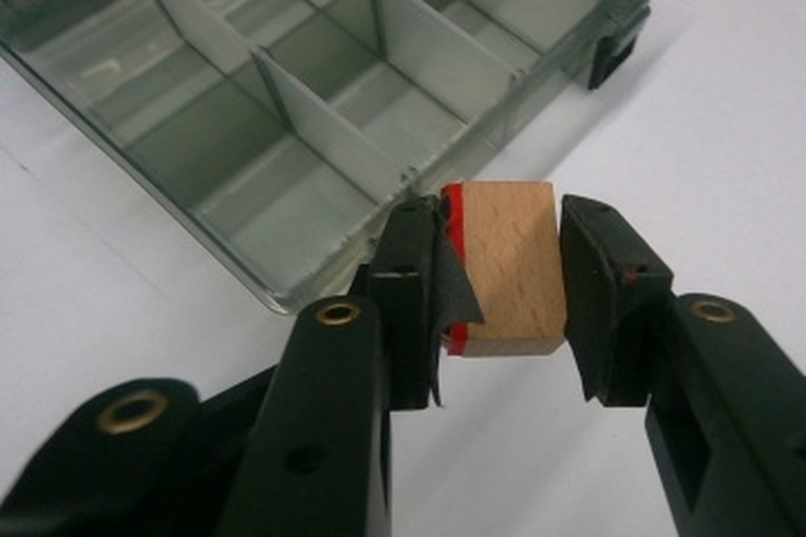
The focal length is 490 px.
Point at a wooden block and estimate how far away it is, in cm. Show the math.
Pixel: (502, 220)
Endpoints: (466, 269), (560, 267)
Apparent span = √((560 − 466)² + (269 − 267)²) = 94 px
Physical span ≈ 1.9 cm
Distance = focal length × physical span / apparent span = 490 × 1.9 / 94 = 9.9 cm
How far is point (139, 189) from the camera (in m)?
0.173
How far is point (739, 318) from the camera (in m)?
0.073
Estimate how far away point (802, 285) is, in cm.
18.3
